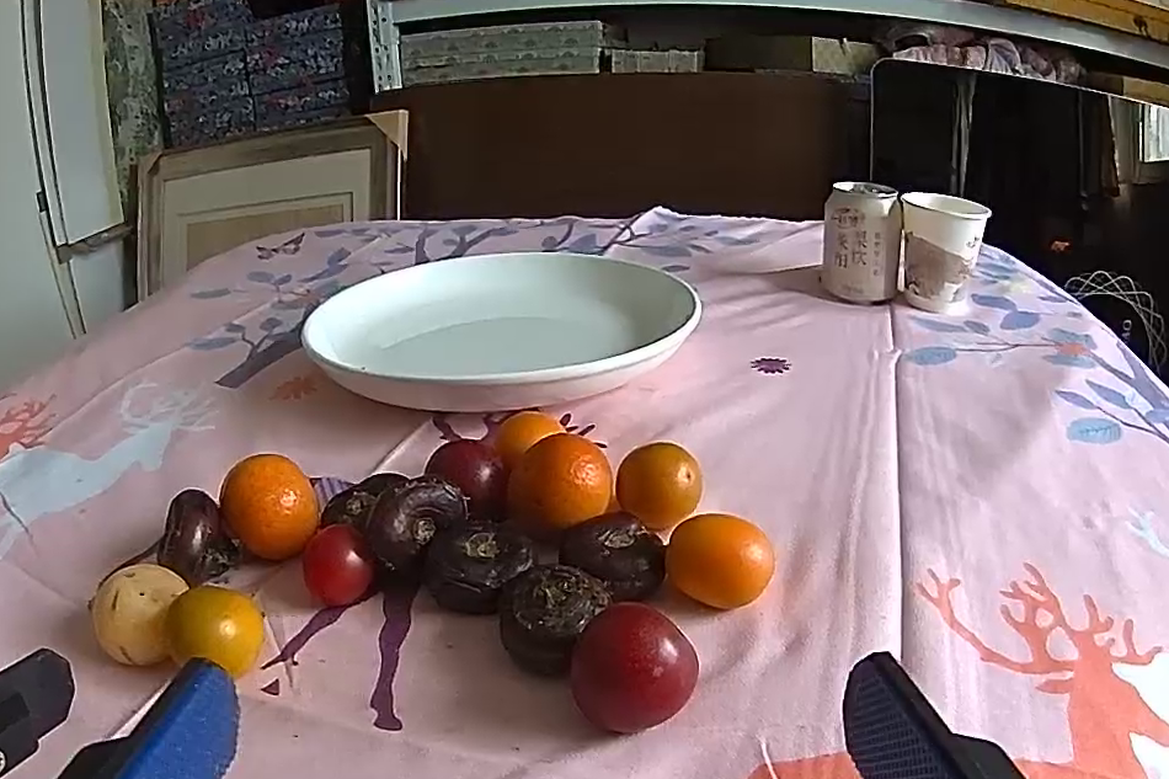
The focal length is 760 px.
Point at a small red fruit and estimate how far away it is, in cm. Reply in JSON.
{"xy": [631, 657], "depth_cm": 21.6}
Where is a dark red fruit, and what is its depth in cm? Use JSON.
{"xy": [337, 564], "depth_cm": 28.5}
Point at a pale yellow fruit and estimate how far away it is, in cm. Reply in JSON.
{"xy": [132, 602], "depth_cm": 25.2}
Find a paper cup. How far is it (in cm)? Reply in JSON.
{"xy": [939, 224], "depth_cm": 49.4}
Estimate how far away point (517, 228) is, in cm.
76.6
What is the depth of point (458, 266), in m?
0.587
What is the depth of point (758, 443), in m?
0.383
